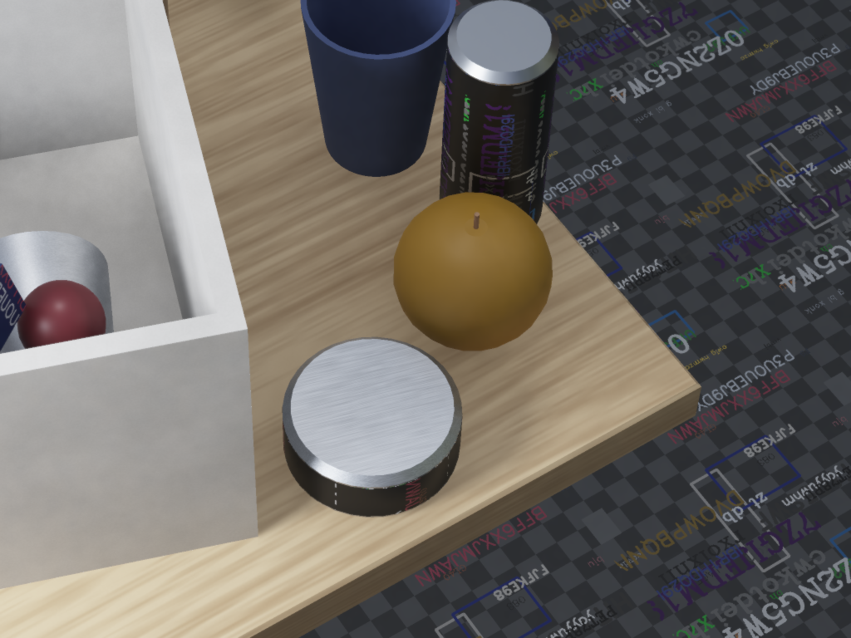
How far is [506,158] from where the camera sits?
1.239 m

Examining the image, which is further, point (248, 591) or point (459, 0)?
point (459, 0)

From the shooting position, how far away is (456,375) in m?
1.255

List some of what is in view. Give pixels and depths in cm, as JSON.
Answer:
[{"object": "cup", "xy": [376, 89], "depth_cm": 125.5}]

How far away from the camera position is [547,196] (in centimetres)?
227.9

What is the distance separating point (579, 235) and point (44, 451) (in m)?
1.204

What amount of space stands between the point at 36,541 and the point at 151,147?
0.214m

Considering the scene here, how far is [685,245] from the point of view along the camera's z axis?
7.386 ft

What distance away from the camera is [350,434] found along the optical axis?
119.2 centimetres

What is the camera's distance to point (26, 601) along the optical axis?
3.856 ft

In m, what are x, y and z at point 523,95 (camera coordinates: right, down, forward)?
(0.046, -0.106, 1.202)

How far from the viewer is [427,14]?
129.1 centimetres

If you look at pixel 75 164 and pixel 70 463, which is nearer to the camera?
pixel 70 463

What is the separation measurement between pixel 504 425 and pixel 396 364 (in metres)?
0.064

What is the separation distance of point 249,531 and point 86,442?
123 mm

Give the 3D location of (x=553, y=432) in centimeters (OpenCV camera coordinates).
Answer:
(6.2, 5.5, 123.7)

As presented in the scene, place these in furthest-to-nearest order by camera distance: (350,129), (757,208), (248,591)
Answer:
(757,208) → (350,129) → (248,591)

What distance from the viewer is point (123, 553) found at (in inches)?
46.49
